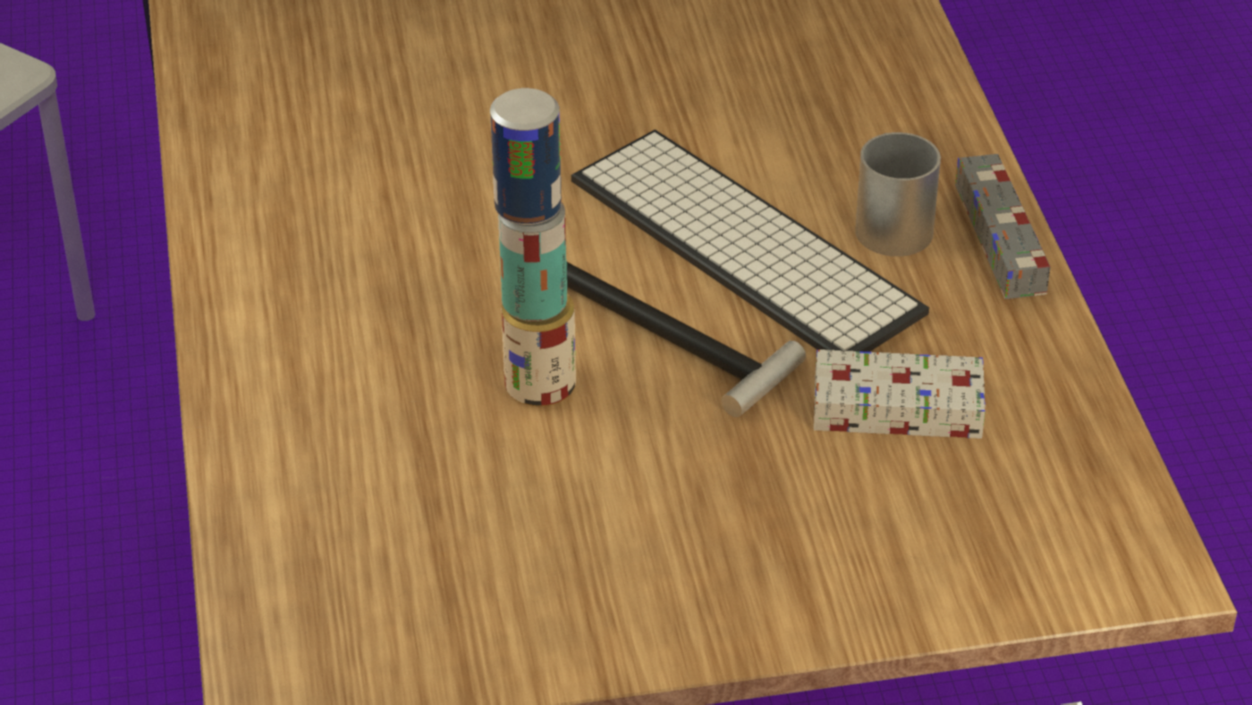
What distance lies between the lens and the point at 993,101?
14.894 ft

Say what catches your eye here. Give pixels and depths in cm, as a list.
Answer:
- can (534, 267): 257.6 cm
- box (1002, 226): 285.3 cm

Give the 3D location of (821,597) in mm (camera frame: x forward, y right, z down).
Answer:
(2491, 186, 233)

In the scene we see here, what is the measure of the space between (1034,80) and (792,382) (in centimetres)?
200.6

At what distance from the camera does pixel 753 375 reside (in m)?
2.69

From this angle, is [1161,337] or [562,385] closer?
[562,385]

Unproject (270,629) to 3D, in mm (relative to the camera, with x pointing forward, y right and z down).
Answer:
(2461, -335, 261)

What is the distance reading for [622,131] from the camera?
3054 mm

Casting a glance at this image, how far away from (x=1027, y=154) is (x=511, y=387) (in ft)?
6.38

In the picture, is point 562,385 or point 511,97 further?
point 562,385

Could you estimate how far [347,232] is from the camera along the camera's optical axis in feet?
9.56

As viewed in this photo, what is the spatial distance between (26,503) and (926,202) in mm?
1577

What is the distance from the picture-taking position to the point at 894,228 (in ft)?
9.36

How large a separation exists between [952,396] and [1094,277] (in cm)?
159.5

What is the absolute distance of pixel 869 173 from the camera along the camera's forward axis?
2826mm

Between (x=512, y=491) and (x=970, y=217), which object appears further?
(x=970, y=217)

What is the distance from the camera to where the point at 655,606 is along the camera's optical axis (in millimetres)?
2483

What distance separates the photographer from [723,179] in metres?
2.96
